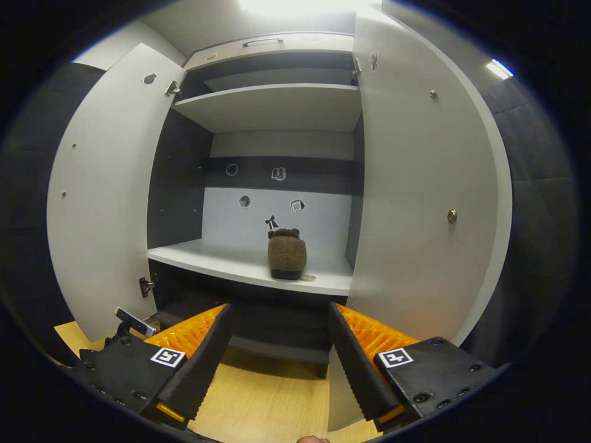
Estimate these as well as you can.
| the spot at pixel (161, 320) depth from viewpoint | 0.34 m |
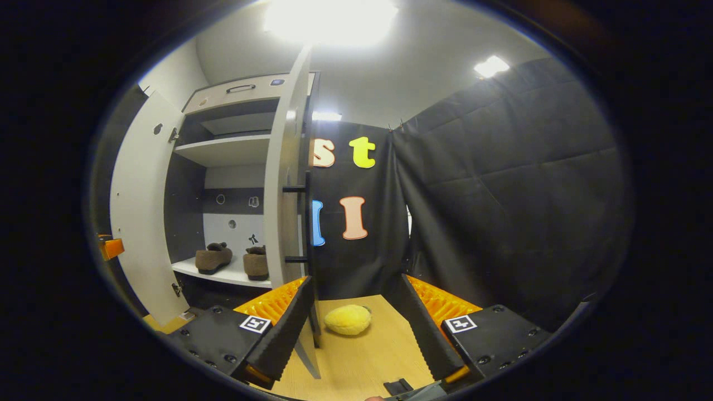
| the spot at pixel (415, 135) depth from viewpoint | 1.10 m |
